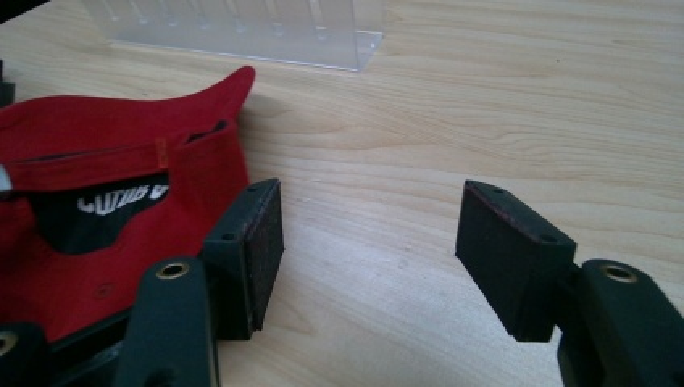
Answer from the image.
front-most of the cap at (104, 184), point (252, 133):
the cap at (104, 184)
